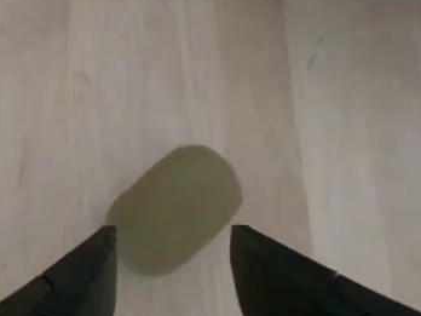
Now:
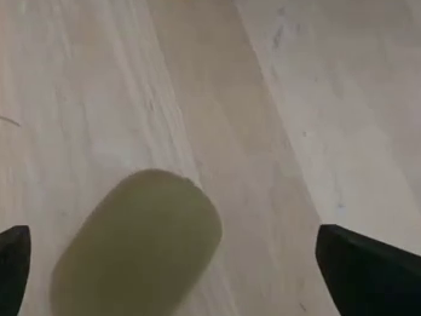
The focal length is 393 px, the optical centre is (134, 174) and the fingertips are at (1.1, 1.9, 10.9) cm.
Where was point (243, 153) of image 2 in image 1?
[263, 148]
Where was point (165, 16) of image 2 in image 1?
[226, 20]
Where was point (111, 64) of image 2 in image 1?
[175, 51]
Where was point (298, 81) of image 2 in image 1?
[318, 101]
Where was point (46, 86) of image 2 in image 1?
[119, 57]
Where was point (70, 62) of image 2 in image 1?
[142, 41]
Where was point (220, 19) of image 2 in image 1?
[269, 35]
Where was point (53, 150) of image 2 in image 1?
[116, 110]
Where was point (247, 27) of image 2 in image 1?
[289, 46]
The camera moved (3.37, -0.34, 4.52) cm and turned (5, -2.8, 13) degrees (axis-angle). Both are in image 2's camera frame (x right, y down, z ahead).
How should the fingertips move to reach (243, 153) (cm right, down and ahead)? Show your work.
Same point in image 1: (263, 148)
Lens distortion: small
With the camera's turn undone = (263, 148) rotated by (-5, 2.8, -13) degrees = (278, 151)
Shift in x = 278 − 243 = 35 px
Pixels from centre = 278 − 134 = 144 px
Depth = (focal length × move right − pixels from centre × move ahead) / shift = (393 × 3.37 − 144 × 4.52) / 35 = (1324.41 − 650.88) / 35 = 673.53 / 35 = 19.2 cm
Right of the camera = (x − centre x) × depth / focal length = (243 − 134) × 19.2 / 393 = 5.3 cm
Down from the camera = (y − centre y) × depth / focal length = (153 − 174) × 19.2 / 393 = -1.0 cm
Offset = (right, down, depth) − fingertips = (5.3, -1.0, 19.2) − (1.1, 1.9, 10.9) = (4.2, -2.9, 8.3) cm
Would the fingertips close on that exact spot? no
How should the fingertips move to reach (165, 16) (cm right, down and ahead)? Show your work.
Same point in image 1: (226, 20)
Lens distortion: small
With the camera's turn undone = (226, 20) rotated by (-5, 2.8, -13) degrees = (210, 38)
Shift in x = 210 − 165 = 45 px
Pixels from centre = 210 − 134 = 76 px
Depth = (focal length × move right − pixels from centre × move ahead) / shift = (393 × 3.37 − 76 × 4.52) / 45 = (1324.41 − 343.52) / 45 = 980.89 / 45 = 21.8 cm
Right of the camera = (x − centre x) × depth / focal length = (165 − 134) × 21.8 / 393 = 1.7 cm
Down from the camera = (y − centre y) × depth / focal length = (16 − 174) × 21.8 / 393 = -8.8 cm
Offset = (right, down, depth) − fingertips = (1.7, -8.8, 21.8) − (1.1, 1.9, 10.9) = (0.6, -10.7, 10.9) cm
Would the fingertips close on that exact spot? no
